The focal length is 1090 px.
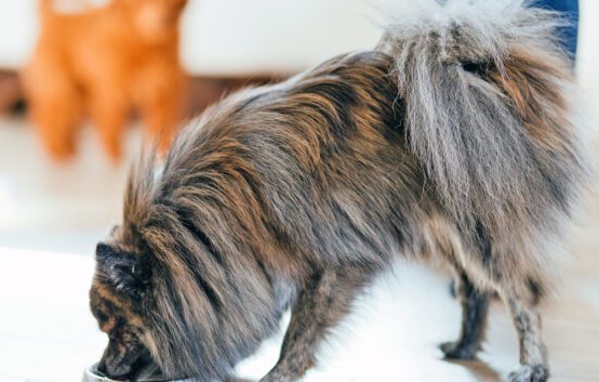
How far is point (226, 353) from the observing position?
7.18 feet

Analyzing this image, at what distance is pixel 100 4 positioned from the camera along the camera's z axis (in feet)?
17.4

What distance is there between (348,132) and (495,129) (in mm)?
299

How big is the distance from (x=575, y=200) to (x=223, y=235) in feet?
2.47

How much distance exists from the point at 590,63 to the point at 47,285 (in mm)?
2551

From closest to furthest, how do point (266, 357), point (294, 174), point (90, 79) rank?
point (294, 174), point (266, 357), point (90, 79)

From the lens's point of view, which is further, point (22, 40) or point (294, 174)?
point (22, 40)

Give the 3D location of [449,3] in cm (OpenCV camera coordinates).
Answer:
(32, -40, 235)

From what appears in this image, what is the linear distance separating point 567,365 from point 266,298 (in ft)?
2.58

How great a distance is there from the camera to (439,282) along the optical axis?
357 centimetres

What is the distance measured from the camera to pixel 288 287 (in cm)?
225

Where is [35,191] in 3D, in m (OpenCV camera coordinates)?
(-1.28, 0.00, 5.25)

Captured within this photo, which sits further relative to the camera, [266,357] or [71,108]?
[71,108]

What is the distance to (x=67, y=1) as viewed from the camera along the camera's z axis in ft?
17.7

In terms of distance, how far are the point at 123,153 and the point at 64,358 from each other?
9.84ft

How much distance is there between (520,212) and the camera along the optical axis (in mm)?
2245

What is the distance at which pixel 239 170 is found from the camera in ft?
7.16

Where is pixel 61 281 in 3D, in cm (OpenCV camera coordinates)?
(-76, 29, 346)

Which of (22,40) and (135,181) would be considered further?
(22,40)

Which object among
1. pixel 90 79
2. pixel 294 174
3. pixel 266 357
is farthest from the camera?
pixel 90 79

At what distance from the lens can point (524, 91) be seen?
226cm

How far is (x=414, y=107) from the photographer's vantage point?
2.19 metres

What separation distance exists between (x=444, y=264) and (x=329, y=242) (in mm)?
456
